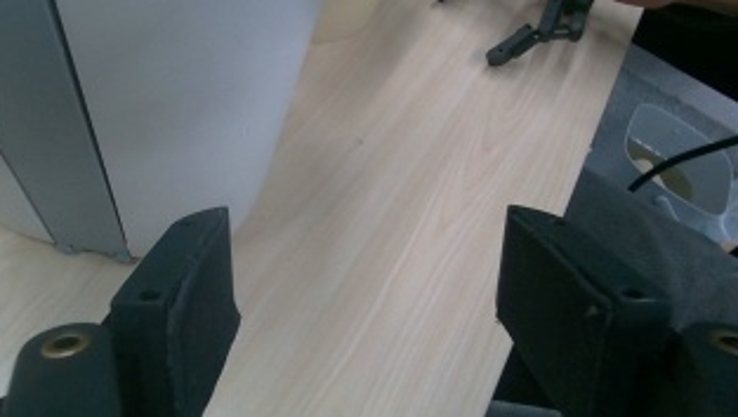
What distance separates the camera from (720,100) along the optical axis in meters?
1.59

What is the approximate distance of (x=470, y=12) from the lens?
47.2cm

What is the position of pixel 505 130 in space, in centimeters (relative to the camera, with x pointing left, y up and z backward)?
(-10.5, 6.1, -41.2)

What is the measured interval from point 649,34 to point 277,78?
1.52 m

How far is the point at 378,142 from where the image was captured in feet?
1.20

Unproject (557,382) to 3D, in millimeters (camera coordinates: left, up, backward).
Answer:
(-29, -27, -83)

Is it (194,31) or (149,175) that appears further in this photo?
(149,175)

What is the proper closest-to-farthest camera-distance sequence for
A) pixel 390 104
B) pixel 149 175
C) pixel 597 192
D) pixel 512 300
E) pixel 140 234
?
pixel 512 300
pixel 149 175
pixel 140 234
pixel 390 104
pixel 597 192

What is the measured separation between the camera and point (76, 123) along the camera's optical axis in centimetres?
16.0

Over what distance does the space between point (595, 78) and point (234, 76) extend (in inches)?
15.96

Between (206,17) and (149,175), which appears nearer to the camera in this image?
(206,17)

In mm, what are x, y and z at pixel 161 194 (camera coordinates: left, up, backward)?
(87, 6, -207)

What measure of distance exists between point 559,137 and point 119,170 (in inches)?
13.65

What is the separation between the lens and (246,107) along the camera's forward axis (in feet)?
0.61

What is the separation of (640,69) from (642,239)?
4.450 feet

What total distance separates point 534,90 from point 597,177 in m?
0.12

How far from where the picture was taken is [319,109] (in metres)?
0.36

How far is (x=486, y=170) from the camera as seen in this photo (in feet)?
1.26

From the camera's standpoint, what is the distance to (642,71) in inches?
64.13

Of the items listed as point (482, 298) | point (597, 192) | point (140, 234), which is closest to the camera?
point (140, 234)

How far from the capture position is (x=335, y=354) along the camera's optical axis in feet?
0.93

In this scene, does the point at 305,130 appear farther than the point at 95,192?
Yes

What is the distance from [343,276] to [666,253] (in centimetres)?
32.7
